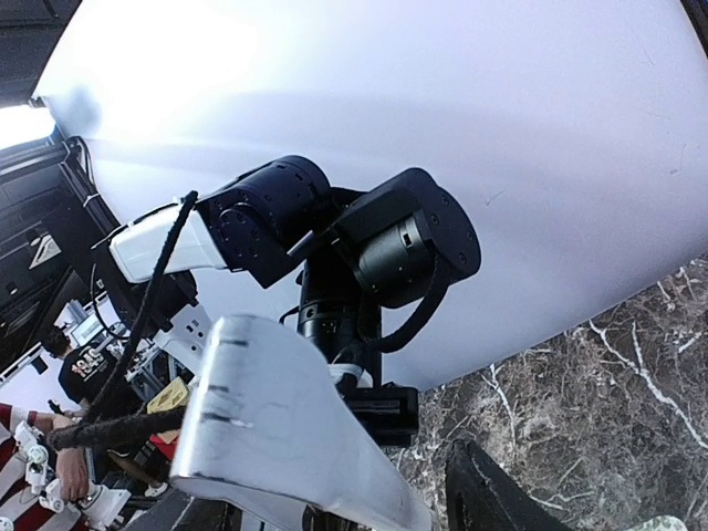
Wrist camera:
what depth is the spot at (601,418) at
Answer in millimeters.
325 millimeters
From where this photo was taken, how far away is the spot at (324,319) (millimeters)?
232 millimeters
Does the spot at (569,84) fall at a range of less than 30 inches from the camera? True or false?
true
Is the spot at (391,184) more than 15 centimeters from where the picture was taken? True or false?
true
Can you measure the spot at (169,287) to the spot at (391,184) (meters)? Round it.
0.30 meters
